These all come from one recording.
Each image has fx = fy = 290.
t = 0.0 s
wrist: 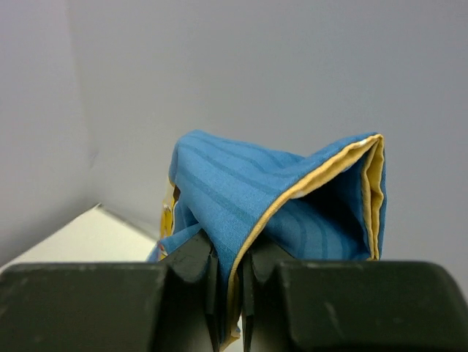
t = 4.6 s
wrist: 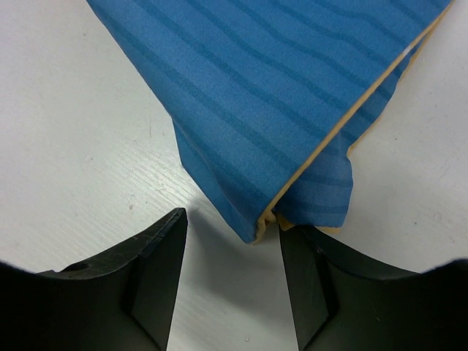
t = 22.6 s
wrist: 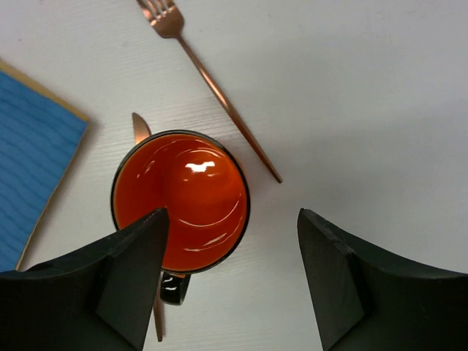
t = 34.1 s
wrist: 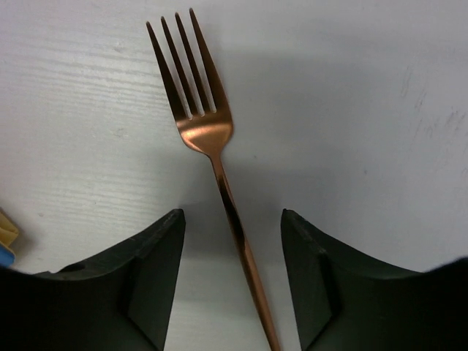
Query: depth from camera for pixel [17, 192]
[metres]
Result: 0.143
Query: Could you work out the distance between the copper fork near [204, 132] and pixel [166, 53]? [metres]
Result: 0.040
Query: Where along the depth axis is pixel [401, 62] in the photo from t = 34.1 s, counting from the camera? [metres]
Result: 0.140
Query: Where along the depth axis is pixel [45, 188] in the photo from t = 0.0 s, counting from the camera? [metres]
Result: 0.689
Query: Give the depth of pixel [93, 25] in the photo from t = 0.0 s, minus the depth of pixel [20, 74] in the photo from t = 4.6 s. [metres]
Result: 0.396
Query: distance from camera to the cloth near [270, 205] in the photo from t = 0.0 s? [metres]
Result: 0.090
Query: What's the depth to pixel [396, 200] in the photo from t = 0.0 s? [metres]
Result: 0.451
